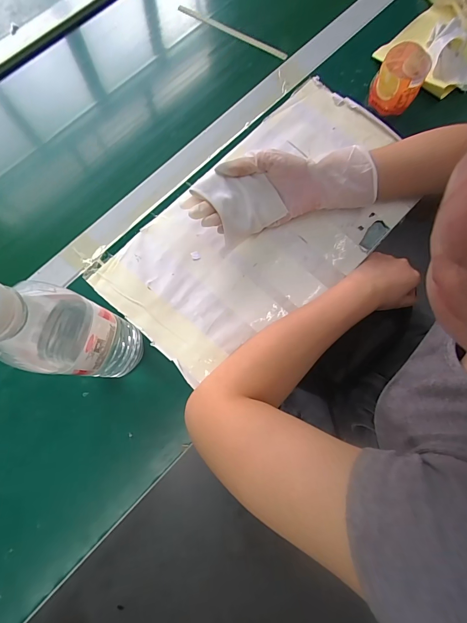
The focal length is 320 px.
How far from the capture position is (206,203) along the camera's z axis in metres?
0.36

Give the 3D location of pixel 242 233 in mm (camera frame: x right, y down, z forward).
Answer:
(12, -97, 397)

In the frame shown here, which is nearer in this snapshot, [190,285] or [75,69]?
[190,285]

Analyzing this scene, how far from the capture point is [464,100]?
0.48 metres

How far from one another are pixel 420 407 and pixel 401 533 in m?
0.13

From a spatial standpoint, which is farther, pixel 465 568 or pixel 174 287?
pixel 174 287

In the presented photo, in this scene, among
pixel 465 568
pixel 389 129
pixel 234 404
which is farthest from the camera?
pixel 389 129

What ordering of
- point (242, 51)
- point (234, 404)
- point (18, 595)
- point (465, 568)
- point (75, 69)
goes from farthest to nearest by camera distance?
point (75, 69), point (242, 51), point (18, 595), point (234, 404), point (465, 568)

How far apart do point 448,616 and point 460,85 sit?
615mm

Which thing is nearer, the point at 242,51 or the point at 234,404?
the point at 234,404

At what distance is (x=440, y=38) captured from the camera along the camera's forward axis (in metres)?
0.47

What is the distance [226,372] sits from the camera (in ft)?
1.07

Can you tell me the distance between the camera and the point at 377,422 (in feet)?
1.01

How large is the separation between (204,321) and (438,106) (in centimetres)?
48.3

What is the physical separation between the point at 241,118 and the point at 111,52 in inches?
13.29

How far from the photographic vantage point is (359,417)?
0.46 meters

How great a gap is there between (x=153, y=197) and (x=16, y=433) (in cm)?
33.1

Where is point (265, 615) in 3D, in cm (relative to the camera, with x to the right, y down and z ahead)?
(9.4, 90.3, 94.3)

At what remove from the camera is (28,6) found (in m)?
0.50

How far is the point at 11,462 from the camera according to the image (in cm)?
35.5

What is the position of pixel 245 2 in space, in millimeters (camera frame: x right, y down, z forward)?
(20, -521, 534)

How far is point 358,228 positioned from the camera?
1.384 ft

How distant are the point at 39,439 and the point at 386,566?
36.9cm
